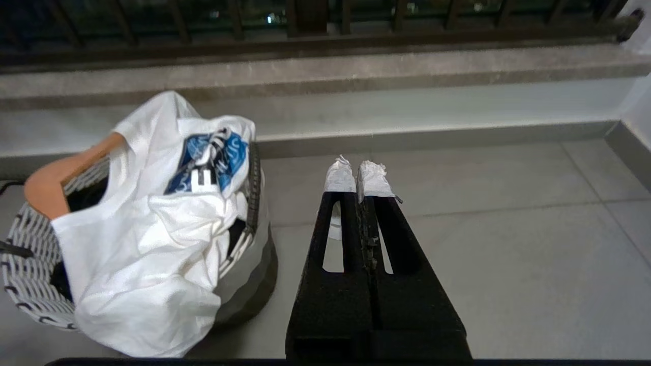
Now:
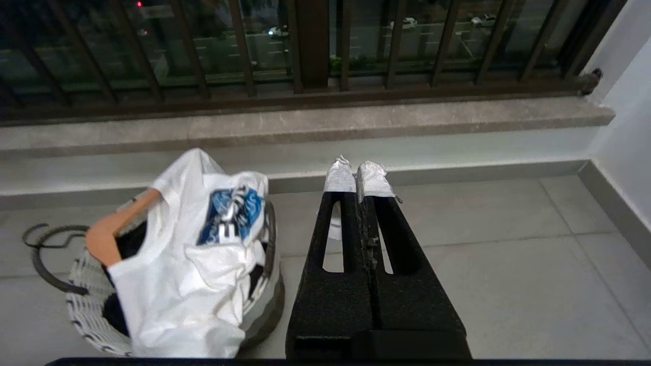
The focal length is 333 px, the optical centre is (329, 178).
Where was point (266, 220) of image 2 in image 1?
[252, 170]
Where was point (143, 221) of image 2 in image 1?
[105, 172]
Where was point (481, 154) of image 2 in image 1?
[499, 114]
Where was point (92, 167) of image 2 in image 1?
[59, 125]
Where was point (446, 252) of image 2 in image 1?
[460, 221]
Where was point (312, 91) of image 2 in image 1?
[308, 35]
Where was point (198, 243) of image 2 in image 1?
[166, 192]
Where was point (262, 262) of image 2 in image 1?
[244, 216]
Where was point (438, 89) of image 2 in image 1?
[453, 32]
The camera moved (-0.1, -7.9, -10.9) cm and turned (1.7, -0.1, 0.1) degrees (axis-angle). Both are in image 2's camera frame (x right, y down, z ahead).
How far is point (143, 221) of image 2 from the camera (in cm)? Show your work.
Match in image 1: (105, 172)
Lens distortion: small
With the camera's turn undone = (105, 172) rotated by (-1.7, 0.1, -0.1) degrees = (106, 182)
Shift in y = 182 − 221 = -39 px
Pixels from centre = 182 − 178 = 4 px
Depth = (focal length × move down − pixels from centre × move ahead) ÷ shift = (333 × (-7.9) − 4 × (-10.9)) ÷ (-39) = (-2630.7 − (-43.6)) ÷ (-39) = -2587.1 ÷ (-39) = 66.3 cm
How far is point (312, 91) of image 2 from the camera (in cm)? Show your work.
Match in image 1: (308, 35)
Lens distortion: small
With the camera's turn undone = (308, 35) rotated by (-1.7, 0.1, -0.1) degrees = (309, 47)
Shift in y = 47 − 91 = -44 px
Pixels from centre = 47 − 178 = -131 px
Depth = (focal length × move down − pixels from centre × move ahead) ÷ shift = (333 × (-7.9) − (-131) × (-10.9)) ÷ (-44) = (-2630.7 − 1427.9) ÷ (-44) = -4058.6 ÷ (-44) = 92.2 cm
